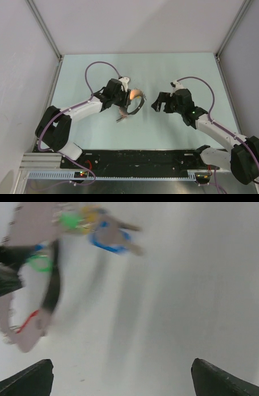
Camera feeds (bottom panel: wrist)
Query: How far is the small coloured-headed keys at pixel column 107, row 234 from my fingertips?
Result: The small coloured-headed keys at pixel column 107, row 234 is located 19.2 cm from the end effector's fingertips.
